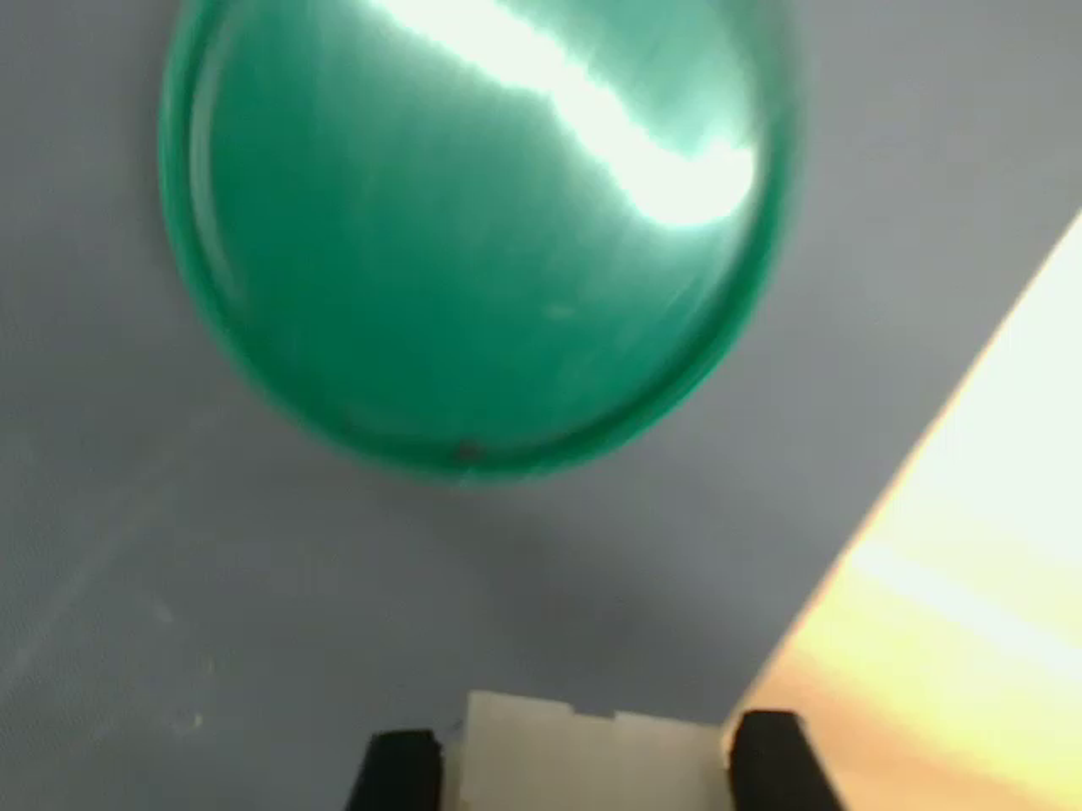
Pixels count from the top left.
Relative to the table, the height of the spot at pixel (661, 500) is 0 centimetres.
